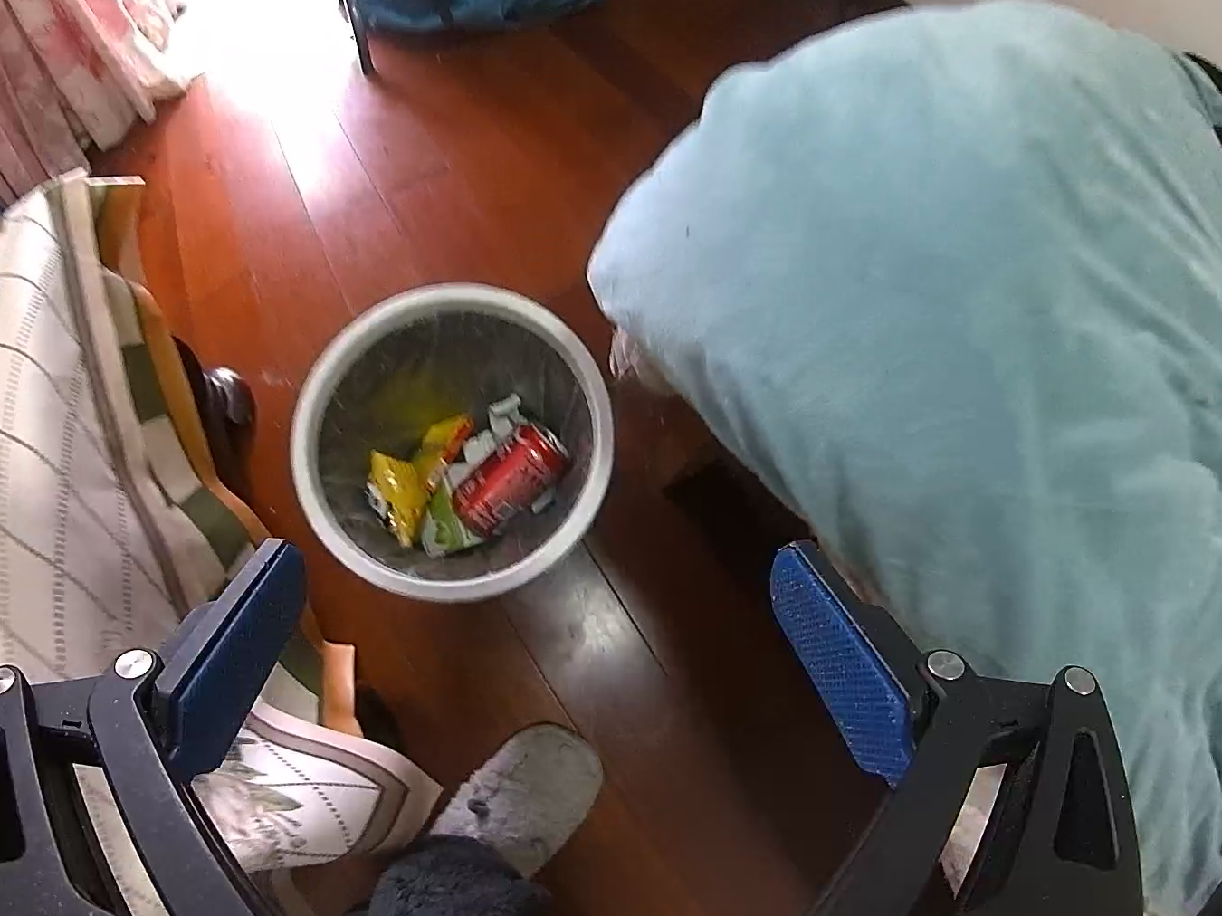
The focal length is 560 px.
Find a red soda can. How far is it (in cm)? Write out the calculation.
Pixel: (529, 462)
Endpoints: (465, 525), (554, 436)
Size in the image = √((554 − 465)² + (525 − 436)²) = 126 px
Real size ≈ 11.9 cm
Depth = focal length × real size ÷ size in the image = 560 × 11.9 ÷ 126 = 52.9 cm
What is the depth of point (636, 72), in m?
0.978
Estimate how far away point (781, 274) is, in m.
0.191
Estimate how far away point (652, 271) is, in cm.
24.7
